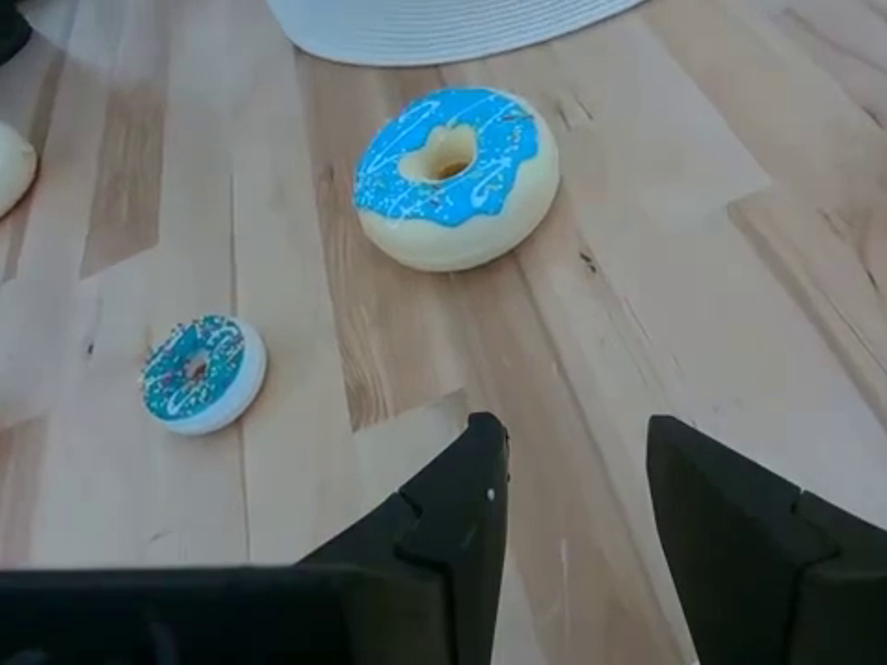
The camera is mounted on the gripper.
> Tell me if the blue iced donut near (417, 199) would slide into a 17 centimetres opening without touching the sides.
yes
> How far from the camera would you say the blue iced donut near (417, 199) is? Reply in plain English.
The camera is 22.1 centimetres from the blue iced donut near (417, 199).
